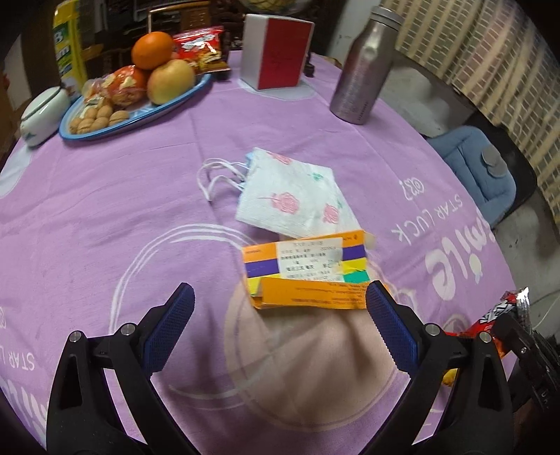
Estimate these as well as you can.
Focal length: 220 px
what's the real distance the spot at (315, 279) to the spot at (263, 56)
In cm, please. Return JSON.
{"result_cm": 34.1}

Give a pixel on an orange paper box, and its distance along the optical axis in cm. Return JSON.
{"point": [305, 276], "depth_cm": 16.3}

